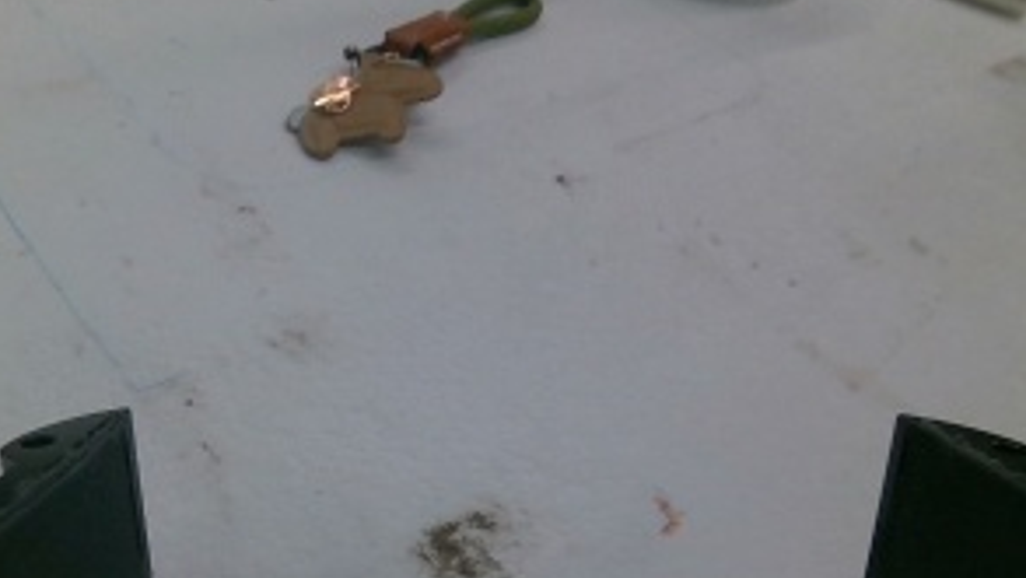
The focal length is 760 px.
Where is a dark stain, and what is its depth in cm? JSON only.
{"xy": [453, 548], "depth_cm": 17.8}
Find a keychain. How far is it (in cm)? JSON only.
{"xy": [355, 110], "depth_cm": 26.7}
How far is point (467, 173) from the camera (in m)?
0.27
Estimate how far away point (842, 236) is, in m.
0.30
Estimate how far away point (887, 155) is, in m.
0.35
